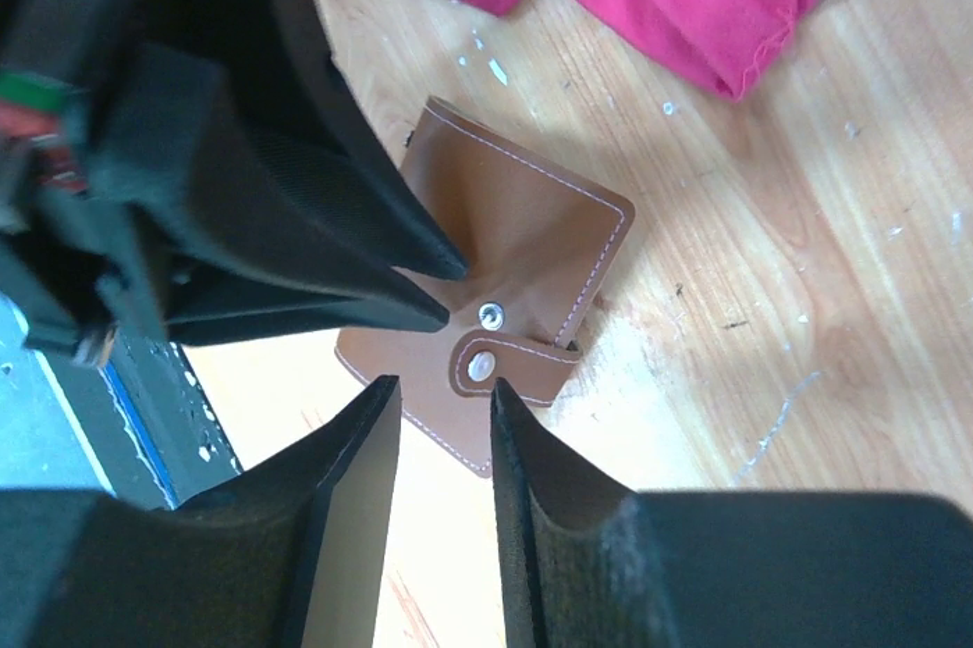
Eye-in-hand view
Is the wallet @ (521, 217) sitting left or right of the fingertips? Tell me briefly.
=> Confirmed: right.
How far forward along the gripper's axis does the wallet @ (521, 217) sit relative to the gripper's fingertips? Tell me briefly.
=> Something like 5.5 cm.
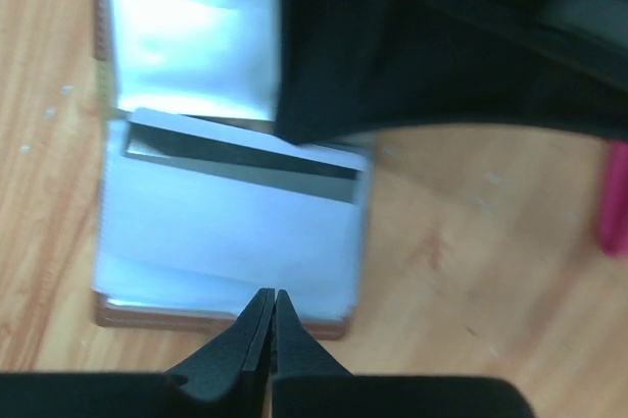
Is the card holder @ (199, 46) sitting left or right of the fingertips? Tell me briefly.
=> Confirmed: left.
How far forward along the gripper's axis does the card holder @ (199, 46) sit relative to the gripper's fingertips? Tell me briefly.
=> Something like 7.0 cm.
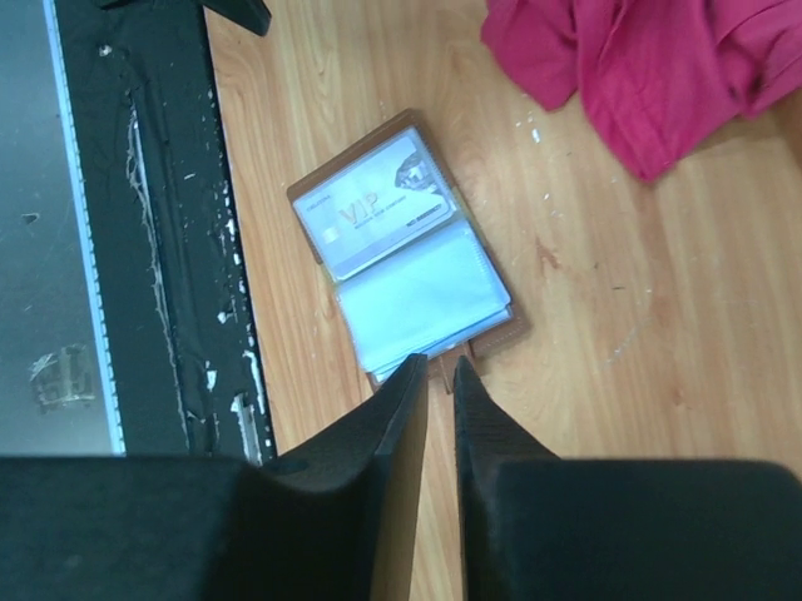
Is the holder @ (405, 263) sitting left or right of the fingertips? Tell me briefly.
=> Confirmed: left.
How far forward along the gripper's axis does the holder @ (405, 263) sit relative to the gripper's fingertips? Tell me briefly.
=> Something like 15.0 cm.
